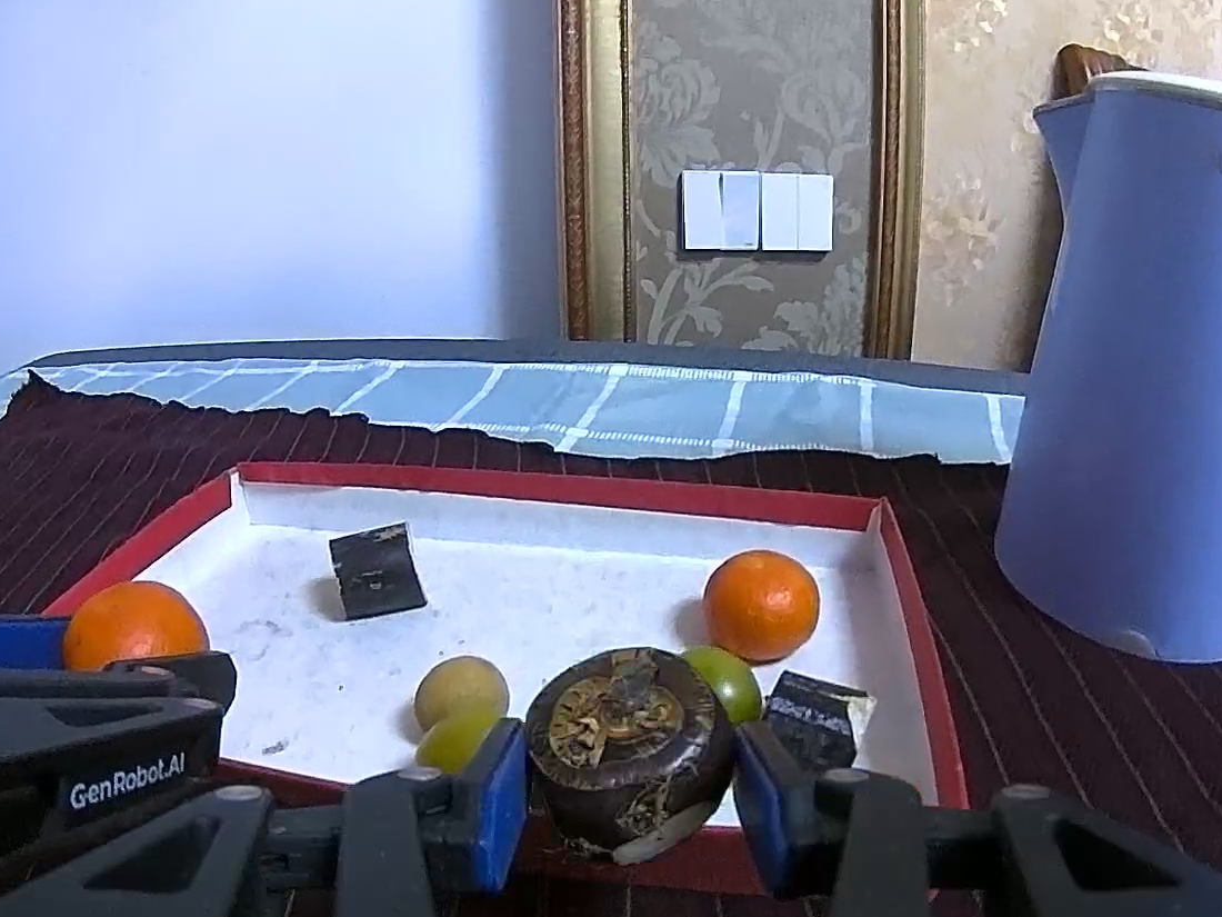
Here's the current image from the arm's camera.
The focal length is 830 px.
Query: is the dark brown fruit at pixel (628, 744) over 0.6 inches wide
Write 1 for yes and 0 for no.
Result: 1
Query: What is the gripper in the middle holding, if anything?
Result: A round, dark brown water chestnut-like item
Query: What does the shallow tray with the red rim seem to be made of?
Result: Cardboard
Query: Range to the blue kettle at pixel (1191, 366), in inches? No need to be exact.
Result: roughly 10 inches
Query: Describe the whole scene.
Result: Robot grippers reach over a shallow white tray with a red rim, set on a dark striped cloth. In and around the tray are orange fruits, small green and yellowish round fruits, dark blocky pieces and a round dark brown item between the gripper's jaws. A blue jug or kettle stands to the right, and behind are a light blue checked cloth, patterned wallpaper and white wall switches.
